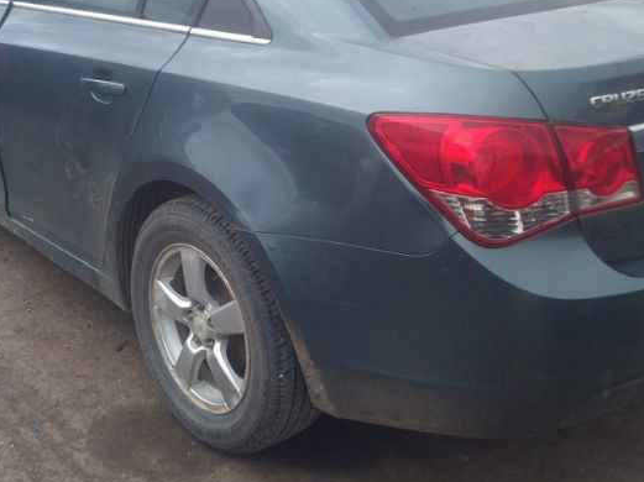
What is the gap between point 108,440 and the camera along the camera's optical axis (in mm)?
3052

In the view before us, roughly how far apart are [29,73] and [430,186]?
1713 mm

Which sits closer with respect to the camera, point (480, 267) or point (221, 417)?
point (480, 267)

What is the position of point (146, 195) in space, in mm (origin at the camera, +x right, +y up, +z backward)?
(-534, 137, -2952)

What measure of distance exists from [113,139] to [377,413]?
1.17m

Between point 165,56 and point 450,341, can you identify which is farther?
point 165,56

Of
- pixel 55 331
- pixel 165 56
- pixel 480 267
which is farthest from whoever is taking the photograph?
pixel 55 331

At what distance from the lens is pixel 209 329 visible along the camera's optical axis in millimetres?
2844

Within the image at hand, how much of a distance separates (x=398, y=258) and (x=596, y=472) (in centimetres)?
113

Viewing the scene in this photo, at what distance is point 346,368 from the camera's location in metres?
2.46

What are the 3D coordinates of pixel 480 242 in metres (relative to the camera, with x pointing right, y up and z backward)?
(0.35, 0.00, -2.19)

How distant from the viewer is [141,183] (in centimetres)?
287

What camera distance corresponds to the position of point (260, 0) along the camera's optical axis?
8.58 feet

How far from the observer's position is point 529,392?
90.0 inches

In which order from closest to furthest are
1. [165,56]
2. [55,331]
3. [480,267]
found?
1. [480,267]
2. [165,56]
3. [55,331]

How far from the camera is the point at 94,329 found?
3.75 metres

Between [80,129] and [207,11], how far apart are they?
0.63 m

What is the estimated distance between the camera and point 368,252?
229cm

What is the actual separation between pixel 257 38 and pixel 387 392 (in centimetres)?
98

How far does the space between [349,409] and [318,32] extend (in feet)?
3.16

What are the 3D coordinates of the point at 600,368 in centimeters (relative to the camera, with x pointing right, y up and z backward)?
(63, -29, -230)

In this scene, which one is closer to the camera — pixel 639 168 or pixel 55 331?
pixel 639 168

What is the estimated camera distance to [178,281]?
9.73ft
